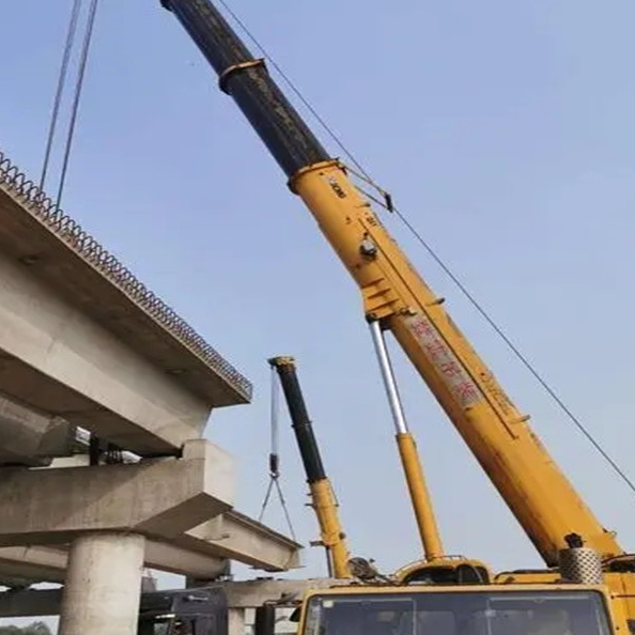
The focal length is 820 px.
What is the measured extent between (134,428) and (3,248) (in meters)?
4.17

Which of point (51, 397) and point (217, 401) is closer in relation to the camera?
point (51, 397)

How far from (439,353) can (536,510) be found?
3.11 metres

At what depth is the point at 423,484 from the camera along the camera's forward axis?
1411 centimetres

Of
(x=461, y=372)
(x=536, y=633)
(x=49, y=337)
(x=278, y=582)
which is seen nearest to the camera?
(x=536, y=633)

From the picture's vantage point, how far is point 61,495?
1431 centimetres

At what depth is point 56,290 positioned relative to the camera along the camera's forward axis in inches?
469

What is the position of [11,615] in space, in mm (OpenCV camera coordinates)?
(-14913, 14490, 39054)

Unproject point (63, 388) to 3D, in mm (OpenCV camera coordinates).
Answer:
(-3730, 1046, 11964)

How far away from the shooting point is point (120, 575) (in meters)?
13.6

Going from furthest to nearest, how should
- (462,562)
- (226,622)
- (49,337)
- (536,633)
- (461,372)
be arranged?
(226,622)
(461,372)
(49,337)
(462,562)
(536,633)

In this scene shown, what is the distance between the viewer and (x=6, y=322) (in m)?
10.8

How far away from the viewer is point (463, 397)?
45.9 ft

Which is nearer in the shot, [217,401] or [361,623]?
[361,623]

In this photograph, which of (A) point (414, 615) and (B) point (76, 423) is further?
(B) point (76, 423)

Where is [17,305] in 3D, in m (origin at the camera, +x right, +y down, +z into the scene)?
(-4.06, -0.16, 11.08)

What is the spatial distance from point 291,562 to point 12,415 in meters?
20.9

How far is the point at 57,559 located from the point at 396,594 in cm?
2506

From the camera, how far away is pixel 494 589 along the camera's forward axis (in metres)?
7.09

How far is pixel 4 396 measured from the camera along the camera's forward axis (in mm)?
13479

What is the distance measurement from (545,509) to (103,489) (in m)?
7.48

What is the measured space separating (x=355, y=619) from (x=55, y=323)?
680cm

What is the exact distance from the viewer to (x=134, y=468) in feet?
47.5
